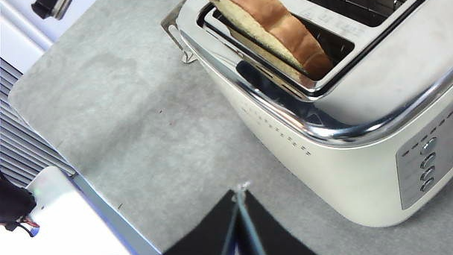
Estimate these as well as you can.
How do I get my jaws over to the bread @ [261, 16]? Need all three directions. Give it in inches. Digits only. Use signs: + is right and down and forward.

[+0.4, -2.5, +4.0]

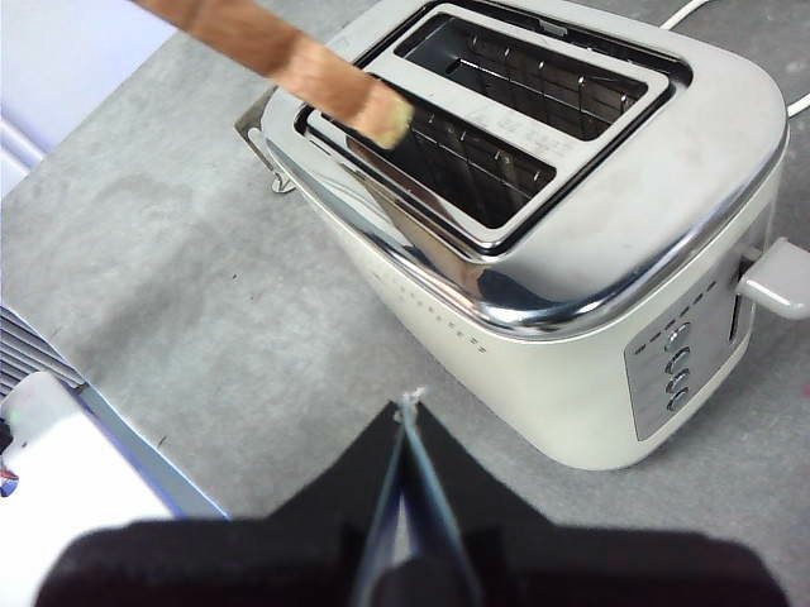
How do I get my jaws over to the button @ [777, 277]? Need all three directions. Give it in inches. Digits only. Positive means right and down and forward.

[+5.5, +0.0, +3.7]

